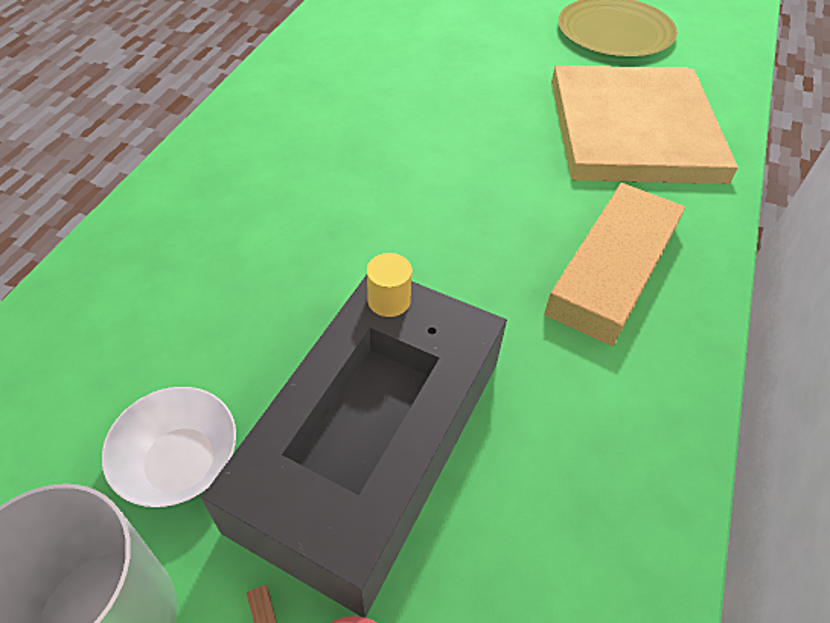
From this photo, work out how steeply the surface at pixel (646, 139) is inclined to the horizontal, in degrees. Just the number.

0

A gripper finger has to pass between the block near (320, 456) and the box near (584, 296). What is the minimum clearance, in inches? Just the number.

2.6

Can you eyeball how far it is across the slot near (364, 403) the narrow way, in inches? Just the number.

2.1

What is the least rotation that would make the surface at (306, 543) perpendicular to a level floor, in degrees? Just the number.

90

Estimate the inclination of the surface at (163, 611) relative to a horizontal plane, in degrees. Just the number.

89

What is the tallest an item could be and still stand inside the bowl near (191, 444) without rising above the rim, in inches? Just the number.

1.0

